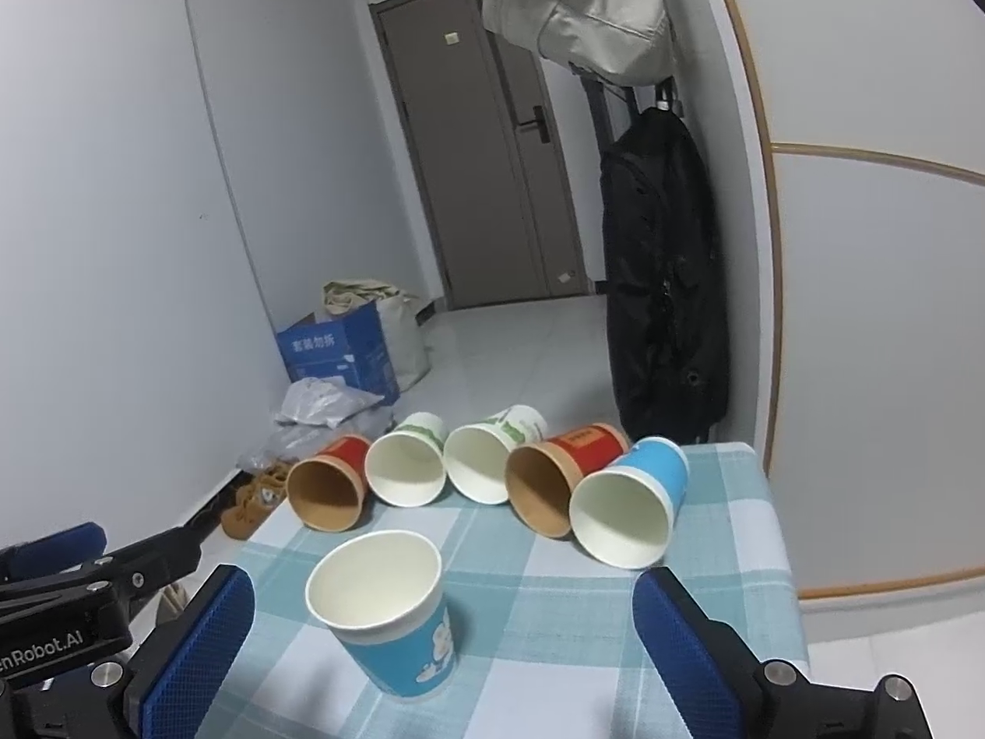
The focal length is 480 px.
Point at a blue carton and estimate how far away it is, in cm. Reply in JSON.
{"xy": [344, 347], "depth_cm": 151.5}
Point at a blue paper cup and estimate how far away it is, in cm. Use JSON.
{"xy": [378, 593], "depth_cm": 26.3}
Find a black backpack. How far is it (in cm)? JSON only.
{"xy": [664, 256], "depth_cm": 49.7}
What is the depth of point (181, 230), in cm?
117.0
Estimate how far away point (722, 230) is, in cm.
47.6
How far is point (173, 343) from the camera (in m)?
1.177
